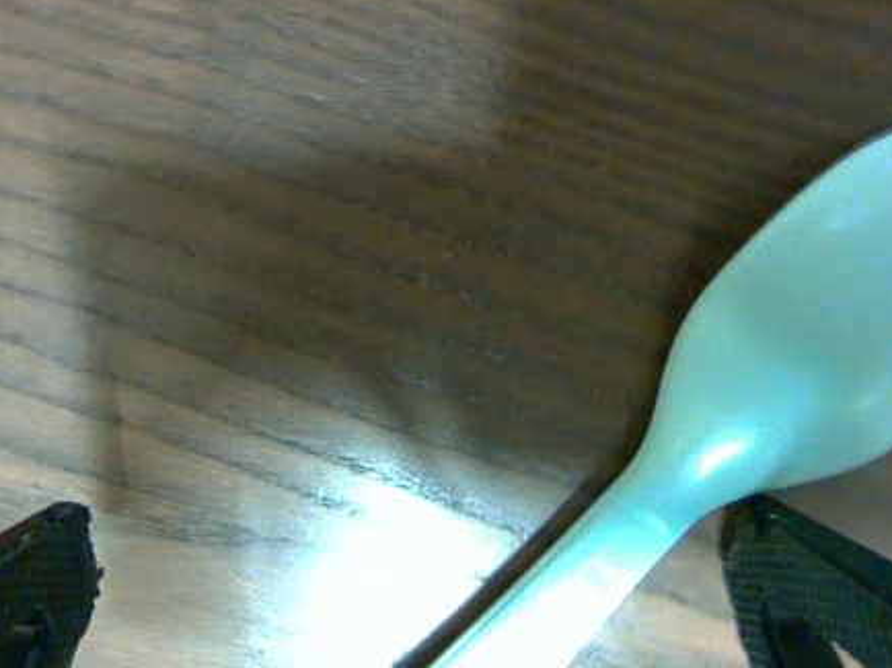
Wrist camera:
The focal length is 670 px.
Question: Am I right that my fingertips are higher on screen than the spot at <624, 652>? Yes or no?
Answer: yes

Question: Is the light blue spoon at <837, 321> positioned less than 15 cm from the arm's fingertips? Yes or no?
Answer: yes

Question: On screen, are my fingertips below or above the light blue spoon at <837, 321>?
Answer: below

